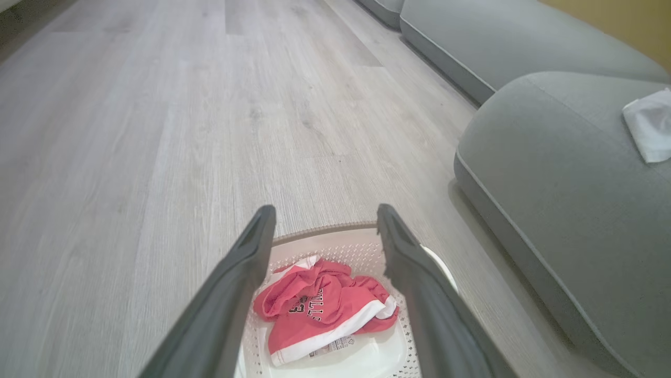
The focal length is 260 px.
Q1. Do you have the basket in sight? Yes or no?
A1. yes

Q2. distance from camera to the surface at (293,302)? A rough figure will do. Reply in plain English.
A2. Roughly 0.42 m.

